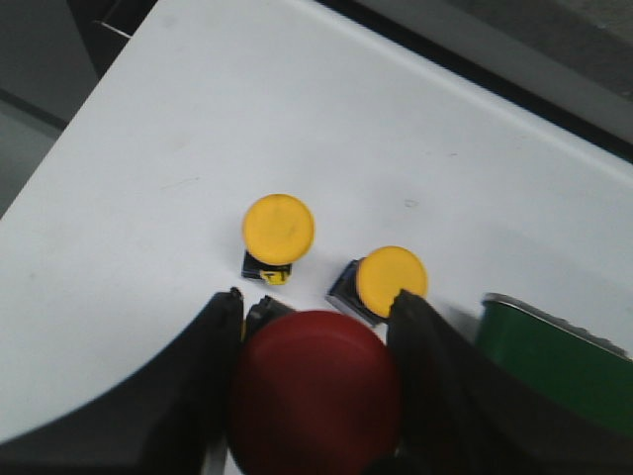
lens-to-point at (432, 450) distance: 9 centimeters
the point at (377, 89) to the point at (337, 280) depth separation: 5 centimeters
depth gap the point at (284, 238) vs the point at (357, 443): 14 centimeters
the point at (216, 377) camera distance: 10 centimeters
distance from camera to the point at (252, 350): 11 centimeters
